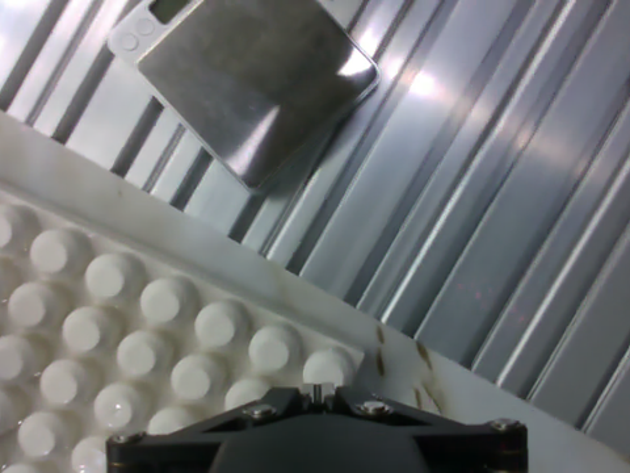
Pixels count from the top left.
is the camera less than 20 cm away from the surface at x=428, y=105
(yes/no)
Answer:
No.
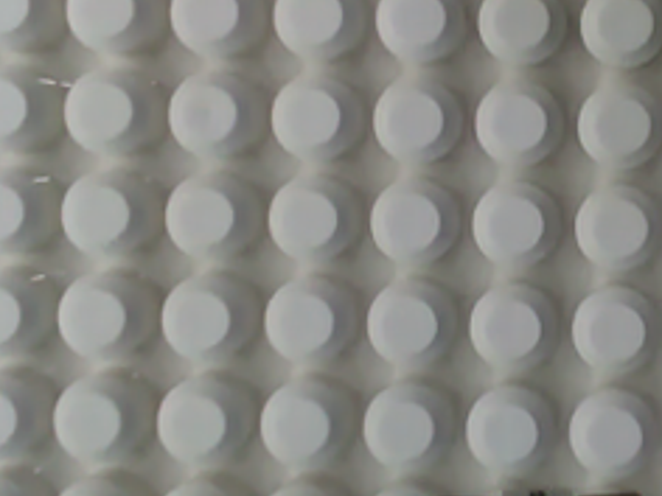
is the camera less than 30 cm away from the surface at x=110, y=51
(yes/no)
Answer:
No.
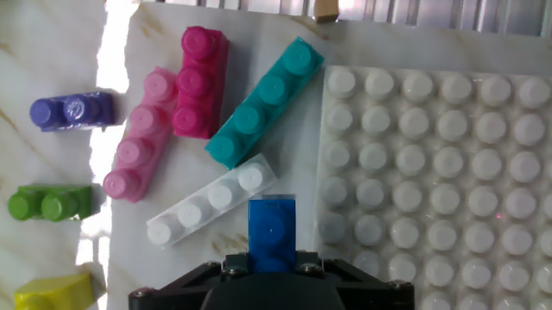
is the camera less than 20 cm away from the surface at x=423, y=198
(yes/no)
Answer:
No.
